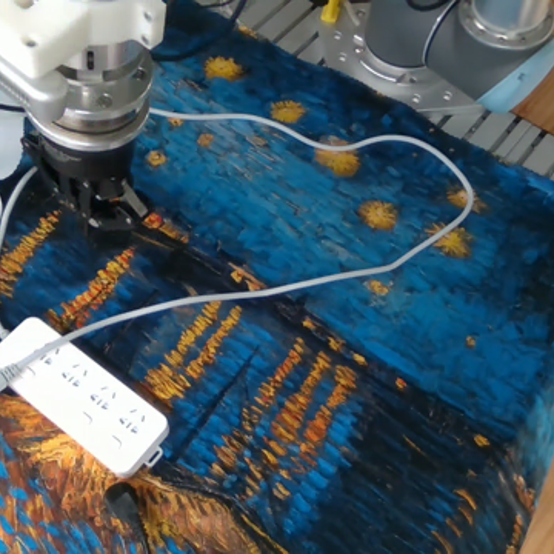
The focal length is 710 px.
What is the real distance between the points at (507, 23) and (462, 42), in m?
0.069
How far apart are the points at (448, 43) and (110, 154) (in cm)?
54.6
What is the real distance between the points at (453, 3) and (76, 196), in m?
0.555
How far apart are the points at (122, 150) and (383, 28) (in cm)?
55.6
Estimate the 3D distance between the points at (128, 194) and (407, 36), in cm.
52.8
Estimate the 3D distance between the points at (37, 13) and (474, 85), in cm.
63.7
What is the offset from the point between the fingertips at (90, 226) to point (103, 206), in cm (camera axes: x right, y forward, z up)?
2.3, -4.8, 1.4
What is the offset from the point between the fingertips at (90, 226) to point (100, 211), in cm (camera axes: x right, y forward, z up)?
2.2, -5.1, 1.0
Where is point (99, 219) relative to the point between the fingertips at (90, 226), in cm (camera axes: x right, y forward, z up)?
2.1, -5.4, 0.3
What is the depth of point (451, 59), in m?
0.899
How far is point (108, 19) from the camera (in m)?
0.412
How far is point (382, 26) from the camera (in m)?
0.956
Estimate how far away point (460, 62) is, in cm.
88.9
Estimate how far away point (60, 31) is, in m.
0.417
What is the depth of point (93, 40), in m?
0.422
